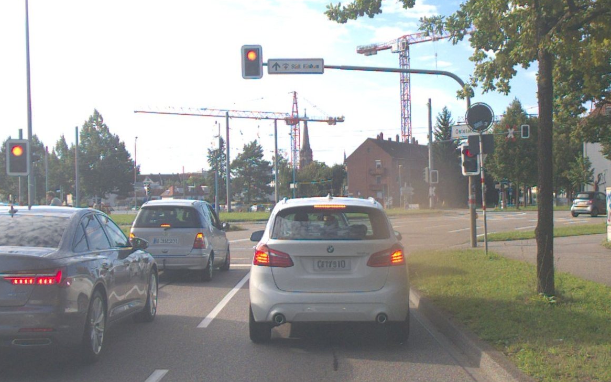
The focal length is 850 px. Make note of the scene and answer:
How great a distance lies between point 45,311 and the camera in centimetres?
726

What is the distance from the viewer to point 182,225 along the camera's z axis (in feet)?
54.0

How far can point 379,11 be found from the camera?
12.6m

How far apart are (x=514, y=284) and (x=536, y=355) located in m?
5.88

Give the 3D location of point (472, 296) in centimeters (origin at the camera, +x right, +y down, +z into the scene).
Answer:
(234, 141, 1179)

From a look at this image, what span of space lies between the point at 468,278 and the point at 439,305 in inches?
125

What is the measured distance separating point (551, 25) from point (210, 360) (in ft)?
22.4

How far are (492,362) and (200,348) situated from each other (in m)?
3.16

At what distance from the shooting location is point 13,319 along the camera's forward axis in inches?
282

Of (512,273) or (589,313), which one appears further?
(512,273)

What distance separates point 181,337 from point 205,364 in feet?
5.38

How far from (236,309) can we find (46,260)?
5.34 m

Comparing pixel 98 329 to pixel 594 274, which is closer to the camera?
pixel 98 329

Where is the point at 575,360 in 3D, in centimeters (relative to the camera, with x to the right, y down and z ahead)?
(226, 135, 699)

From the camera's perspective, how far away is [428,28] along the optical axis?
422 inches

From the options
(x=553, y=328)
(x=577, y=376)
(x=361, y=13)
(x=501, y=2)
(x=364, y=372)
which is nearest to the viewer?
(x=577, y=376)

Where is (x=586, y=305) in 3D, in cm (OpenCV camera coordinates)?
(348, 135, 1039)

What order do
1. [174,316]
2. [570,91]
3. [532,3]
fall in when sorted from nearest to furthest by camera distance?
[532,3]
[174,316]
[570,91]

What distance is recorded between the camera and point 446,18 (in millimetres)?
10519

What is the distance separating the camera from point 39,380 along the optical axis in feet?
23.8

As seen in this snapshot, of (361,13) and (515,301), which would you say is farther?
(361,13)

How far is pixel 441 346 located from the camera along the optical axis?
9.06 metres

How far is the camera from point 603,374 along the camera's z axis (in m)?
6.36
